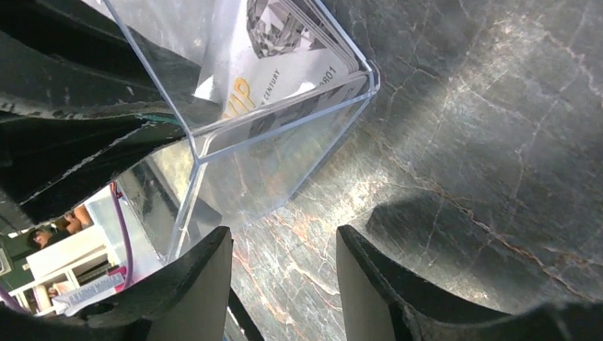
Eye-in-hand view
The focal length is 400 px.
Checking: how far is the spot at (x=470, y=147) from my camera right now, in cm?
Roughly 10.5 centimetres.
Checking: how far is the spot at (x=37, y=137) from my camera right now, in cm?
Roughly 11.5 centimetres.
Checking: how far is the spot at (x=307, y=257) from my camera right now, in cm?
Roughly 19.2 centimetres.
